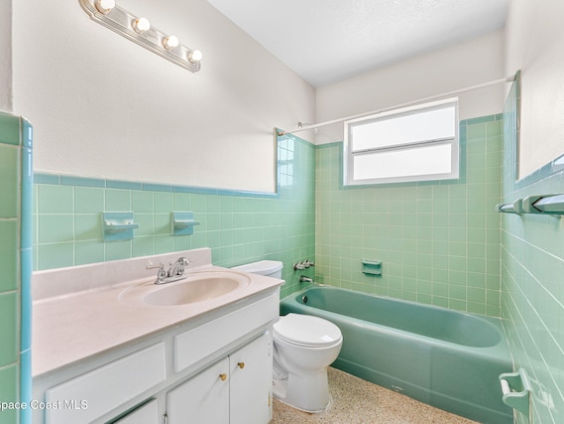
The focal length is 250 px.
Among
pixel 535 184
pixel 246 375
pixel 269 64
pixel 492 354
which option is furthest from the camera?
pixel 269 64

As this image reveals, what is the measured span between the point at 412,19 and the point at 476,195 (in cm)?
142

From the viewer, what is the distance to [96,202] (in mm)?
1109

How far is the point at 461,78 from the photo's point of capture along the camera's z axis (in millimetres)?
2111

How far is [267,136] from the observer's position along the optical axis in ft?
7.05

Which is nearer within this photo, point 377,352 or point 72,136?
point 72,136

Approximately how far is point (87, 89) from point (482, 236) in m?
2.77

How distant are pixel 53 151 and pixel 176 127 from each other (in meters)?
0.62

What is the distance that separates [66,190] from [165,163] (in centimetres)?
48

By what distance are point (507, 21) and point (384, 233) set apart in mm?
1769

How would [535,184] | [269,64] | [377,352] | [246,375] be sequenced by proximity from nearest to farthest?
1. [535,184]
2. [246,375]
3. [377,352]
4. [269,64]

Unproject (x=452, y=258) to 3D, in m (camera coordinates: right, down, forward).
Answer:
(1.43, 0.39, 2.14)

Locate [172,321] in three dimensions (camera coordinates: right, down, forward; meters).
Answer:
(-0.37, 0.37, 0.81)

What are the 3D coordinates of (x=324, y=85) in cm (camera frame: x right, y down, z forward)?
(46, -140, 275)

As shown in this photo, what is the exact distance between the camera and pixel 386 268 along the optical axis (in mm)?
2403

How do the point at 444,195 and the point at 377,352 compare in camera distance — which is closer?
the point at 377,352

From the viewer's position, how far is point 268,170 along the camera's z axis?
2.16m

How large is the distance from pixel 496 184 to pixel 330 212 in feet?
4.46

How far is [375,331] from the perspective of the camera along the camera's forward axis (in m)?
1.75

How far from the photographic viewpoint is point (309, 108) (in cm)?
273

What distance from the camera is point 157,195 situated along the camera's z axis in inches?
52.6

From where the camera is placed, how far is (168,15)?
1395 millimetres

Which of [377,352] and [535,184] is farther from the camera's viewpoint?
[377,352]
